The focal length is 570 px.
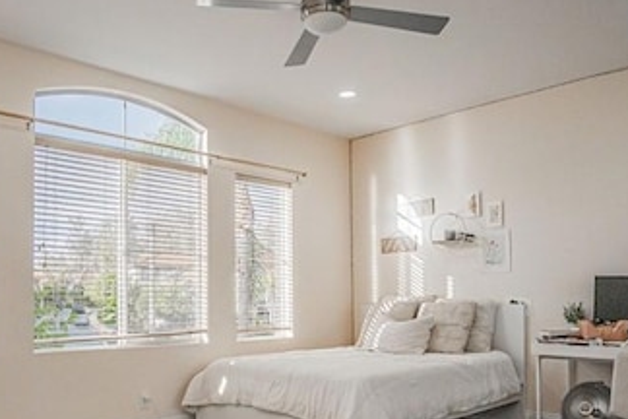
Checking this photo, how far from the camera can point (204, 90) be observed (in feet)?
15.5

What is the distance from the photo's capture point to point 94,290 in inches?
159

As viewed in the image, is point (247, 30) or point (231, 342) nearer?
point (247, 30)

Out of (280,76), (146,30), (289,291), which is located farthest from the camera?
(289,291)

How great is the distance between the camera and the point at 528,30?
393 cm

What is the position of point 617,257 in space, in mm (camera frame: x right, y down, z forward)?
(2248, 384, 4535)

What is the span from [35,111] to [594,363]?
14.8 feet

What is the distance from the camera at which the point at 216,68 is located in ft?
14.0

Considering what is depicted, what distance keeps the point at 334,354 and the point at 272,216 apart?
1502 millimetres

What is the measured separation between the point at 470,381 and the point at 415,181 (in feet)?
7.12

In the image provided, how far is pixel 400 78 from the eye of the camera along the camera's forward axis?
463 centimetres

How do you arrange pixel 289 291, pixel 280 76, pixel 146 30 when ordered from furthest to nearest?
pixel 289 291, pixel 280 76, pixel 146 30

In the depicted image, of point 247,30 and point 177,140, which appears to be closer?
point 247,30

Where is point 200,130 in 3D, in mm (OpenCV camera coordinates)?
(-984, -653, 4908)

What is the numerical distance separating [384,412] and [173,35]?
8.85 feet

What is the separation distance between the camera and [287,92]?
4.84 meters

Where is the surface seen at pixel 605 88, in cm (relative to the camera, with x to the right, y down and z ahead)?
(218, -88, 474)

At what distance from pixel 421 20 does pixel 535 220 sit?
2660mm

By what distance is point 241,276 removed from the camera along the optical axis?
5.05 metres

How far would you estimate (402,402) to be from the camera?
3526 mm

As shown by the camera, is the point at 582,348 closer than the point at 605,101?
Yes

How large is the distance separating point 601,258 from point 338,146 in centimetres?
275

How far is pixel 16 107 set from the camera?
3730 mm
